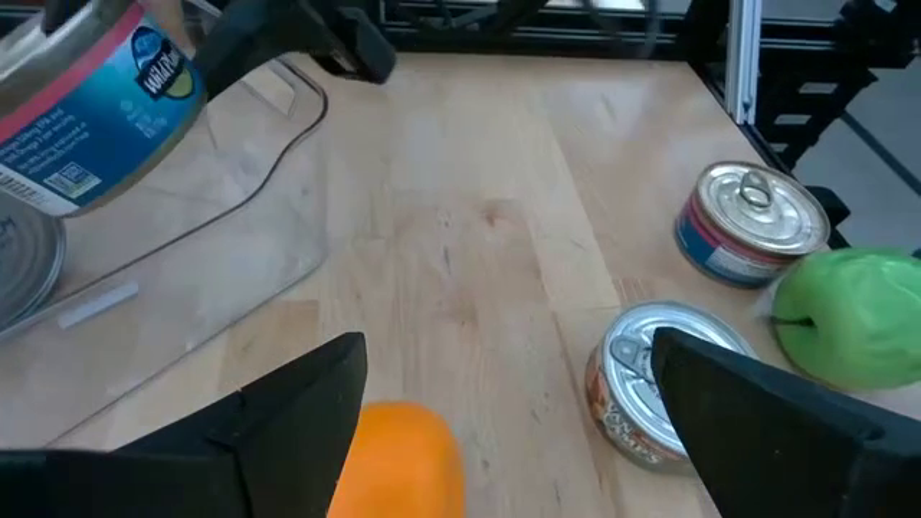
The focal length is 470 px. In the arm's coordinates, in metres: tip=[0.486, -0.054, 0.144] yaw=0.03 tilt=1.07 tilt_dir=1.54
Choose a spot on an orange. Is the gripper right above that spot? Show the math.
Orange: pixel (400, 481)
Where the gripper would land: (465, 471)
Gap right in the picture ≈ -0.024 m
Gap up in the picture ≈ -0.010 m
Picture right, in the arm's axes = (cos(yaw), sin(yaw)) = (cos(0.03), sin(0.03)) = (1.000, 0.030)
Picture up, in the arm's axes = (-sin(yaw), cos(yaw)) = (-0.030, 1.000)
Move = gap right × picture right + gap up × picture up = -0.024 × (1.000, 0.030) + (-0.010) × (-0.030, 1.000) = (-0.024, -0.011) m
New position = tip + move = (0.486, -0.054) + (-0.024, -0.011) = (0.462, -0.065) m
Length of the move = √((-0.024)² + (-0.011)²) = 0.026 m
Lined up (within 0.02 m)? 0.026 ≥ 0.02, so no
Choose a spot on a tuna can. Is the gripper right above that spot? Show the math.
Tuna can: pixel (622, 389)
Where the gripper would land: (465, 471)
Gap right in the picture ≈ 0.077 m
Gap up in the picture ≈ 0.045 m
Picture right, in the arm's axes = (cos(yaw), sin(yaw)) = (cos(0.03), sin(0.03)) = (1.000, 0.030)
Picture up, in the arm's axes = (-sin(yaw), cos(yaw)) = (-0.030, 1.000)
Move = gap right × picture right + gap up × picture up = 0.077 × (1.000, 0.030) + 0.045 × (-0.030, 1.000) = (0.076, 0.047) m
New position = tip + move = (0.486, -0.054) + (0.076, 0.047) = (0.562, -0.007) m
Length of the move = √(0.076² + 0.047²) = 0.089 m
Lined up (within 0.02 m)? 0.089 ≥ 0.02, so no
